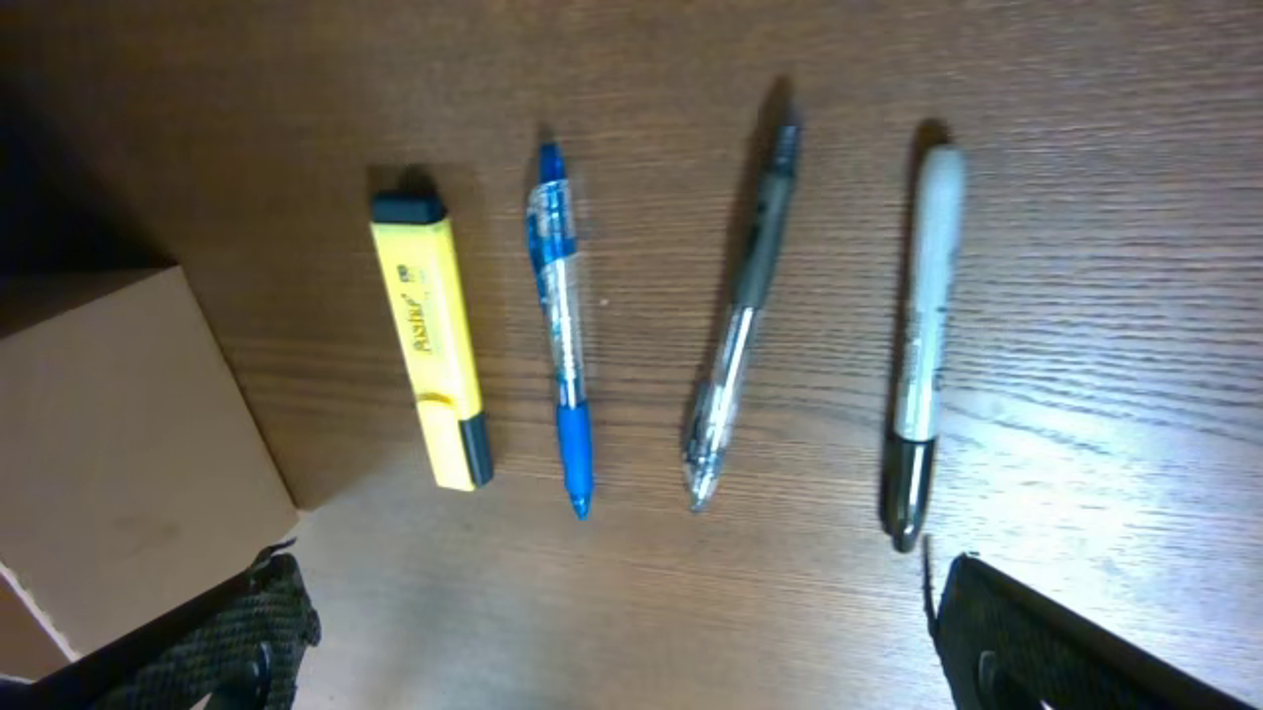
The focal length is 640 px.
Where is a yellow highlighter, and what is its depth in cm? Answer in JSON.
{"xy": [409, 213], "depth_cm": 20.4}
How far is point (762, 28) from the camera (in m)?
0.16
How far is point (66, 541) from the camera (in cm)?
21.5
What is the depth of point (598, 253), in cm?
20.7
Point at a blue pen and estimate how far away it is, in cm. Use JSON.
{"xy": [549, 219], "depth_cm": 19.6}
